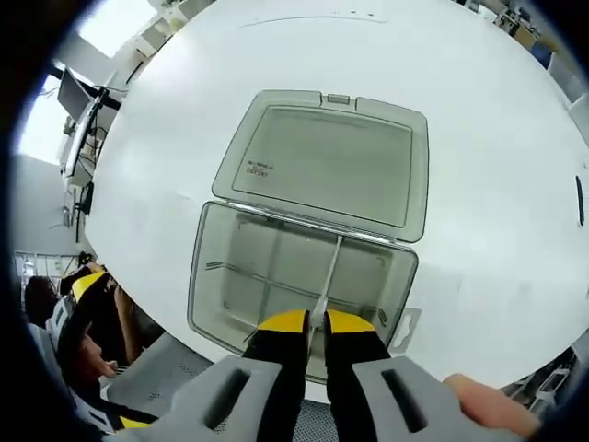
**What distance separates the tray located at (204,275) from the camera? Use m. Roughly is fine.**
0.15 meters.

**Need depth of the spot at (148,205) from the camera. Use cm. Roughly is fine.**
21 centimeters.

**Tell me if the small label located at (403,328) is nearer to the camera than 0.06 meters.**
Nope.

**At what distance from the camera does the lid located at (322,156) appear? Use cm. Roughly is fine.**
15 centimeters.

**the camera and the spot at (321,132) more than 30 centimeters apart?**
Nope.

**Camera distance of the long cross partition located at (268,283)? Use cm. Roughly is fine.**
17 centimeters.

